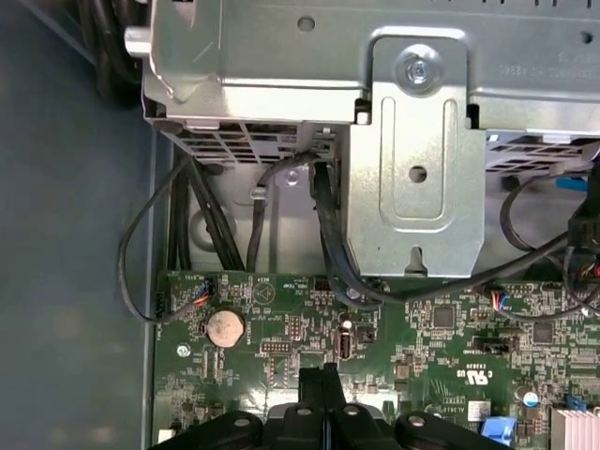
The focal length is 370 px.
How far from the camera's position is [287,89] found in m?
0.131

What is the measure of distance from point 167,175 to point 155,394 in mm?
122

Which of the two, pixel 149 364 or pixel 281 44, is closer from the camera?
pixel 281 44

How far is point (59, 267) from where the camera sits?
12.8 centimetres

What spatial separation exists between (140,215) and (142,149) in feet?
0.115

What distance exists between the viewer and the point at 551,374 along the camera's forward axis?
0.211 metres

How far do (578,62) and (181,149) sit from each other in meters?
0.178

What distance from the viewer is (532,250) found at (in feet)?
0.646

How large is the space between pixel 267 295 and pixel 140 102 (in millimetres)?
118

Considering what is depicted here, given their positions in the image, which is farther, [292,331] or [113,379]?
[292,331]

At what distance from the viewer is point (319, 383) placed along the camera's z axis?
0.429 feet

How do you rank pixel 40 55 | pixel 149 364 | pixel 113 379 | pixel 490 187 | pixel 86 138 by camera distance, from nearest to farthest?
pixel 40 55, pixel 86 138, pixel 113 379, pixel 149 364, pixel 490 187

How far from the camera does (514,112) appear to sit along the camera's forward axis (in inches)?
5.22

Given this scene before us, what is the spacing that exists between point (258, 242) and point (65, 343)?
0.114 m

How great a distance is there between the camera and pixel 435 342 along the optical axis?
0.210 metres

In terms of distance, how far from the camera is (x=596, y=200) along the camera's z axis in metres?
0.160

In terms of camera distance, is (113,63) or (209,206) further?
(209,206)

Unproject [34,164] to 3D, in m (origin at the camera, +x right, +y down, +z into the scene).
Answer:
(-0.082, -0.020, 0.114)

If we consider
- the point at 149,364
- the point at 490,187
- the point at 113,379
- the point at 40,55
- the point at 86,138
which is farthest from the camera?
the point at 490,187

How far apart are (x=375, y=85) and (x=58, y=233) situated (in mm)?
121

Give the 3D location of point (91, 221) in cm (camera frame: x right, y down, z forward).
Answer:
(-8.2, -0.3, 14.6)

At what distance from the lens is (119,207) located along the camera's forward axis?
16.7 cm

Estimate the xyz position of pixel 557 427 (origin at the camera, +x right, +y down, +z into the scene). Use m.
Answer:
(0.144, 0.111, 0.204)
